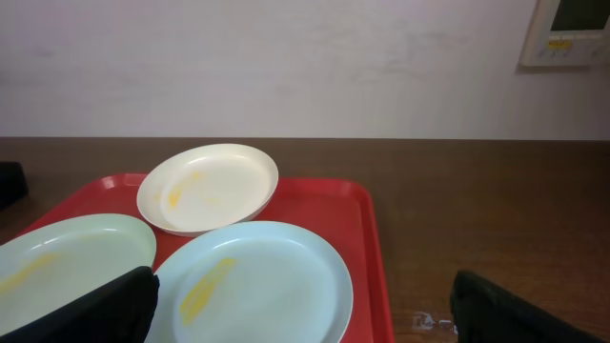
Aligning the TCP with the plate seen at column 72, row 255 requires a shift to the left.
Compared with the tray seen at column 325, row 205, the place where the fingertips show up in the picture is lower.
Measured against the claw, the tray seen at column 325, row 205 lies right.
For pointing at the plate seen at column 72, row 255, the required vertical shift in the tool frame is down.
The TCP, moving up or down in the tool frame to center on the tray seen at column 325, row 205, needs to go 14.6 cm down.
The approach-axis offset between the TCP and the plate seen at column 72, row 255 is 19.7 cm.
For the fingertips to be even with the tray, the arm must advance 29.1 cm.
